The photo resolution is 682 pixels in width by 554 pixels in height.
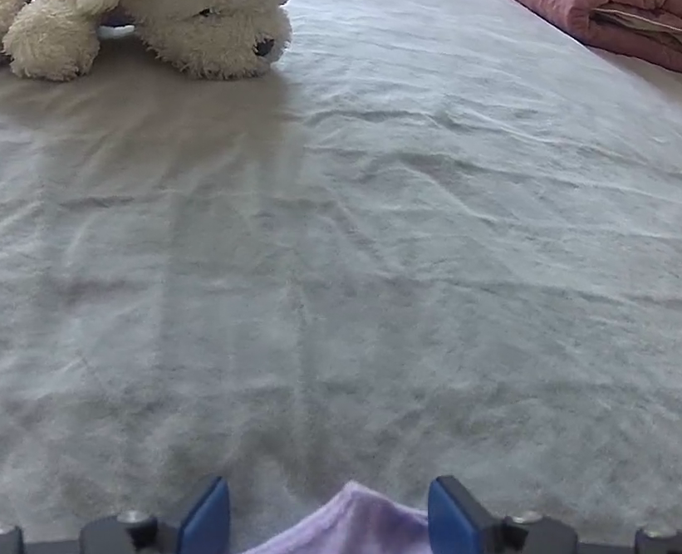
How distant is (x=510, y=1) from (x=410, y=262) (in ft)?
2.828

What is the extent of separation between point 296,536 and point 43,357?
102 millimetres

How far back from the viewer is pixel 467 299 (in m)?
0.252

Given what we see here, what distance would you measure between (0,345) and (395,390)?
0.133m

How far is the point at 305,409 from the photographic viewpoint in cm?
18.8

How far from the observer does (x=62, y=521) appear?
0.139 m

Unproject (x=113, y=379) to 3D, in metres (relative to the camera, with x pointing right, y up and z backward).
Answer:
(-0.071, -0.031, -0.182)

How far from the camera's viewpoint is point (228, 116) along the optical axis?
14.03 inches

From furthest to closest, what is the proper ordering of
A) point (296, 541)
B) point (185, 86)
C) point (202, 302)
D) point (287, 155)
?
point (185, 86) → point (287, 155) → point (202, 302) → point (296, 541)

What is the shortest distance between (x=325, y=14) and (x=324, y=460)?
0.547 m

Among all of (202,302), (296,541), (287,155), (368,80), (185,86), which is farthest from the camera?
(368,80)

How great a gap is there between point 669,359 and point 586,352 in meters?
0.048

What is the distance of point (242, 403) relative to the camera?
0.186m

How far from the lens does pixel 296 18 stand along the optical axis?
0.576 metres

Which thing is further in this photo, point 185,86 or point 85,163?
point 185,86

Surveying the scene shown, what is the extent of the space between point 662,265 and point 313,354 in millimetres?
223

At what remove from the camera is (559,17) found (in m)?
0.829

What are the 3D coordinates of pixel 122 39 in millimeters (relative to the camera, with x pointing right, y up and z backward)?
(-169, 190, -443)

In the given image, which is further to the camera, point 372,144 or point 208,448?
point 372,144

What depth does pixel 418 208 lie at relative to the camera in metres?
0.308

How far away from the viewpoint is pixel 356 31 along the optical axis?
56.7 centimetres

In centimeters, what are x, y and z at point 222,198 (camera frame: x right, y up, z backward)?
(-5.4, 3.6, -27.8)

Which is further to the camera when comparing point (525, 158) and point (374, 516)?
point (525, 158)
